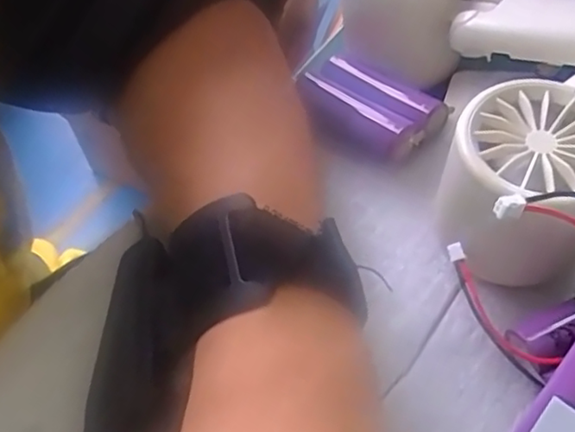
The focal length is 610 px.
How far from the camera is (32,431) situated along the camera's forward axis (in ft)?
0.681

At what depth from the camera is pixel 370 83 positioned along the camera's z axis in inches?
11.23

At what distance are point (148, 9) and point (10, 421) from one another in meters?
0.162

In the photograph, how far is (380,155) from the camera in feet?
0.880

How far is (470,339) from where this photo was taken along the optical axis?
0.705ft

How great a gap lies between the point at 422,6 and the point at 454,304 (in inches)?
5.85

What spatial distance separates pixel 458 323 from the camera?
0.718 feet

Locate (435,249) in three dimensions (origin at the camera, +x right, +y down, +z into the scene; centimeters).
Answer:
(5.8, 1.3, 23.7)

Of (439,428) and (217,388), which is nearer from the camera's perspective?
(217,388)

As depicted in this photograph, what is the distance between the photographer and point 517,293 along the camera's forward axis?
22.6cm

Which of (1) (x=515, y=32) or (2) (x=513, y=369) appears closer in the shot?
(2) (x=513, y=369)

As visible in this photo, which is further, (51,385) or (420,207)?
(420,207)

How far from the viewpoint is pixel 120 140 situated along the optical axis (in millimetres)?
249

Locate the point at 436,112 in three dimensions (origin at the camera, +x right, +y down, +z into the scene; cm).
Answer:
(6.4, -4.5, 26.2)

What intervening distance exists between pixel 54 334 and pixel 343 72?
174mm

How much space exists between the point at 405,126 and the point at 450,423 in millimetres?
119

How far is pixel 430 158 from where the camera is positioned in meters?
0.265

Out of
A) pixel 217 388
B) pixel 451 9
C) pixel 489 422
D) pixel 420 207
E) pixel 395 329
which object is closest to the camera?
pixel 217 388

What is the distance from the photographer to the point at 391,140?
10.29 inches

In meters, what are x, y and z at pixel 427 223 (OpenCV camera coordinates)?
(0.056, 0.003, 0.243)

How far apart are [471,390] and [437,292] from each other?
0.037 m

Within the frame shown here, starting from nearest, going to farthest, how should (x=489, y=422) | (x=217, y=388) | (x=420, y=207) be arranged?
(x=217, y=388), (x=489, y=422), (x=420, y=207)

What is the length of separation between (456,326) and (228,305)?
100mm
